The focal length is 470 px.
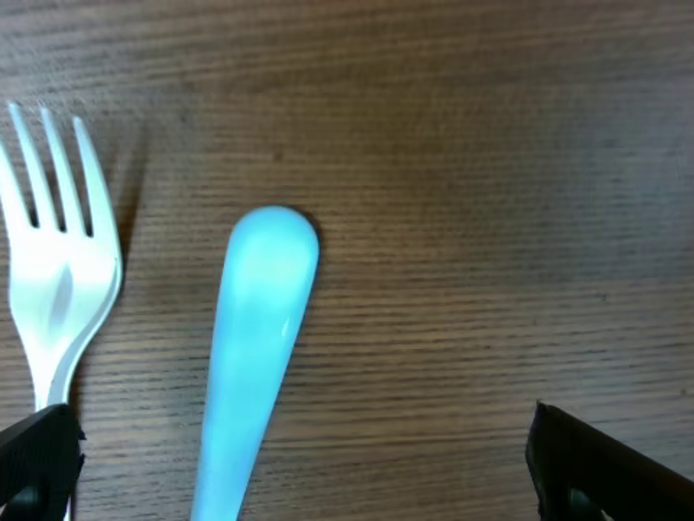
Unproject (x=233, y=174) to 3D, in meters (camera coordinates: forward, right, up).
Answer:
(0.116, -0.029, 0.022)

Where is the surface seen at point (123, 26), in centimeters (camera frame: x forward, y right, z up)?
(10.4, -5.2, 5.4)

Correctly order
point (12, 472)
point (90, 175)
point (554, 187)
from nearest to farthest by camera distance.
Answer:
point (12, 472), point (90, 175), point (554, 187)

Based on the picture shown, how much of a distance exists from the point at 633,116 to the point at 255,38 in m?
0.098

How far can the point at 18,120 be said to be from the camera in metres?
0.105

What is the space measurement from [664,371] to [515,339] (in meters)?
0.049

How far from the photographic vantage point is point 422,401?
140mm

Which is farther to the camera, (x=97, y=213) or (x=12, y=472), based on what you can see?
(x=97, y=213)

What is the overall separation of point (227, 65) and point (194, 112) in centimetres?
1.4

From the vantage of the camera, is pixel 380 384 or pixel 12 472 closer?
pixel 12 472

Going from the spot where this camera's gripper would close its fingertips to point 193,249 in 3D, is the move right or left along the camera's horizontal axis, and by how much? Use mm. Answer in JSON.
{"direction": "left", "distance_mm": 31}

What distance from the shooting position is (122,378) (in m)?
0.126

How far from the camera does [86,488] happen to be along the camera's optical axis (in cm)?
13.3

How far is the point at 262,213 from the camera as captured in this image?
0.376 feet

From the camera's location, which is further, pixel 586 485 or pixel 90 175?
pixel 90 175

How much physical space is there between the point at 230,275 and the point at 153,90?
4.8 cm

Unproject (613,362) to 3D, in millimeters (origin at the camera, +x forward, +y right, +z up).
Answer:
(145, 78, -30)

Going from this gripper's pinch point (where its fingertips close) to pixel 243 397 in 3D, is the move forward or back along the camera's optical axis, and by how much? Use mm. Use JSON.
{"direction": "forward", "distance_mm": 29}

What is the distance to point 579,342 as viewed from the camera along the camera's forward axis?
0.464 feet

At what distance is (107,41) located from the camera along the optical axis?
0.104 m

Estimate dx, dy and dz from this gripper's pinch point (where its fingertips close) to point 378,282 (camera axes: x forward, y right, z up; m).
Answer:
(0.034, 0.018, 0.028)

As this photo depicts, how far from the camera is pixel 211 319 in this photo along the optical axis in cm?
12.5

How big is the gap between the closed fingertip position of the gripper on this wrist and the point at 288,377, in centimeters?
3.8

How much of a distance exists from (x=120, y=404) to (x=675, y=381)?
0.165 m

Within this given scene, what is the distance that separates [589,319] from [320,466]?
9.0 cm

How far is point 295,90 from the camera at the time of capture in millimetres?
113

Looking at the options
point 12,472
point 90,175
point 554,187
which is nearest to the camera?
point 12,472
